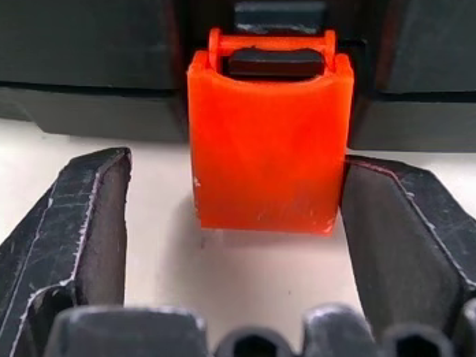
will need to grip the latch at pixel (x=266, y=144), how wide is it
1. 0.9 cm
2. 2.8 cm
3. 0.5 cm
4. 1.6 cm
2
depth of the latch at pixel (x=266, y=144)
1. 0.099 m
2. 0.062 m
1
